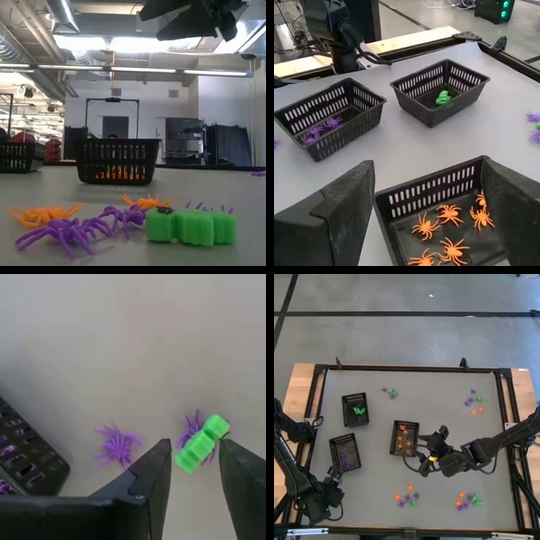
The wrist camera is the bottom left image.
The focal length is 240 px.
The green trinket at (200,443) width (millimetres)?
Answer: 14
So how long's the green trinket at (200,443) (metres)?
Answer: 0.036
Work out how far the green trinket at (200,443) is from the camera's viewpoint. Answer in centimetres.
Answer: 12.9
